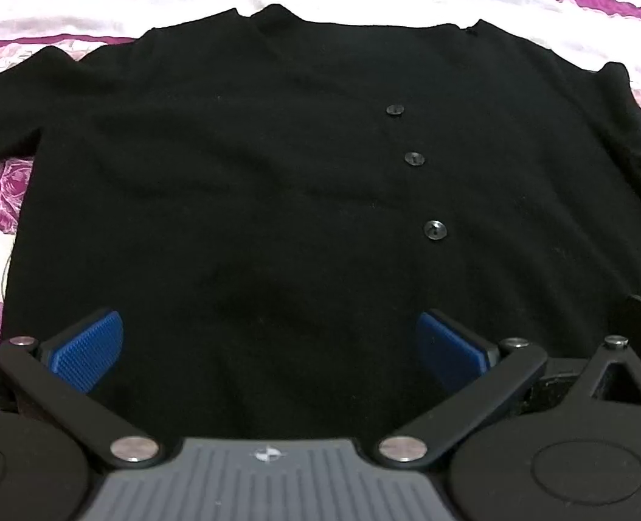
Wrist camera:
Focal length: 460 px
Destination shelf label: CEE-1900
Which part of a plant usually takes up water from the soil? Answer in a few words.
The roots
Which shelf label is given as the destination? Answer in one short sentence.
The destination shelf label is CEE-1900.
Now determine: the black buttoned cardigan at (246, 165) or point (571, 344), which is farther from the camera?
The black buttoned cardigan at (246, 165).
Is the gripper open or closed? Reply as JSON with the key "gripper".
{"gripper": "open"}
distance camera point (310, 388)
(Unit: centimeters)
Approximately 17.8 cm.
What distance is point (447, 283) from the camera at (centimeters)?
Approximately 21.3 cm.
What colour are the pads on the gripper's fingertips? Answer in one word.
Blue
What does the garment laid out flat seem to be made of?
Soft fabric
